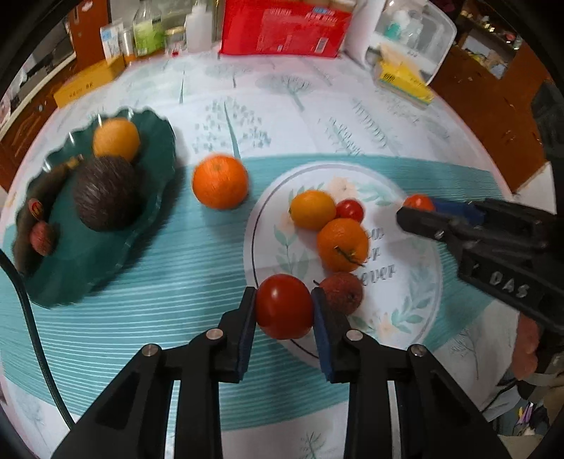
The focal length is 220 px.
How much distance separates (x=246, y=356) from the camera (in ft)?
0.257

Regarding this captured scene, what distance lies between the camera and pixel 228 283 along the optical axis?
0.499 feet

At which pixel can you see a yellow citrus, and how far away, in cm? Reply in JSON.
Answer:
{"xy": [312, 210], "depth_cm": 15.8}

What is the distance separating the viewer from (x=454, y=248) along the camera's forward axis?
3.37 inches

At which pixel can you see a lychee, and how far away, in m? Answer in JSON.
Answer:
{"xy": [344, 291], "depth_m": 0.135}

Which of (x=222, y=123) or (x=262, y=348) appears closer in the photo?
(x=262, y=348)

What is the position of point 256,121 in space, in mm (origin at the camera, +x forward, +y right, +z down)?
(228, -29, -139)

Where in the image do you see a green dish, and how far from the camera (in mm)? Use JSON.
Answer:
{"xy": [148, 212], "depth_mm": 142}

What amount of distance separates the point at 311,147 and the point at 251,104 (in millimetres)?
106

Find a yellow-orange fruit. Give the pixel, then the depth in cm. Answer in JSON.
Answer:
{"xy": [116, 139], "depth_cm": 14.0}

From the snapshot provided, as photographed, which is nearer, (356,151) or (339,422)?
(339,422)

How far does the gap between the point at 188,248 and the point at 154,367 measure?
4.37 inches

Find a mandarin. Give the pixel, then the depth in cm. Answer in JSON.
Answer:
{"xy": [343, 244], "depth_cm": 14.3}

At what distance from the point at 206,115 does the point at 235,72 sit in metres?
0.145

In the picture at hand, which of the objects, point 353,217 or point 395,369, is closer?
point 395,369

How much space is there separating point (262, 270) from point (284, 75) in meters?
0.334

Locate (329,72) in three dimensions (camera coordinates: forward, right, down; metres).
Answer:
(0.334, 0.098, -0.337)

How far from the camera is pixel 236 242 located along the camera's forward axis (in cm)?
16.6

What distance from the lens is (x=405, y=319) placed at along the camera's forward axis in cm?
15.9

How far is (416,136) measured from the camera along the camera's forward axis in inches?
11.16

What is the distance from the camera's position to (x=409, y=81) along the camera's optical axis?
308 millimetres

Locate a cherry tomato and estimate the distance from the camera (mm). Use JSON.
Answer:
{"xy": [350, 211], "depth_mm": 167}

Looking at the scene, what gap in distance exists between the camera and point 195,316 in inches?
5.47
